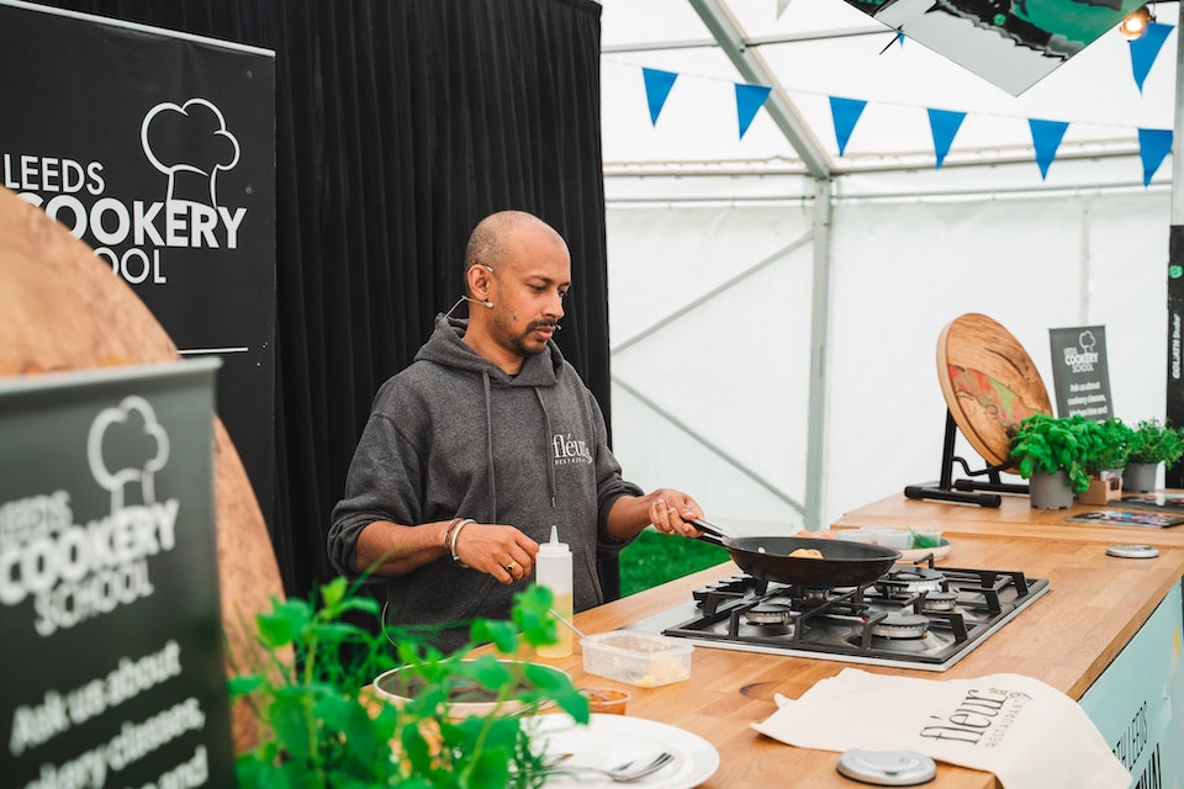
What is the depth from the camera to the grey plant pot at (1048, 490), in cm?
392.0
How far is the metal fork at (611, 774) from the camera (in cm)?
134.7
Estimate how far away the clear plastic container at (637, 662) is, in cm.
183.4
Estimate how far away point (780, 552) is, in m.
2.156
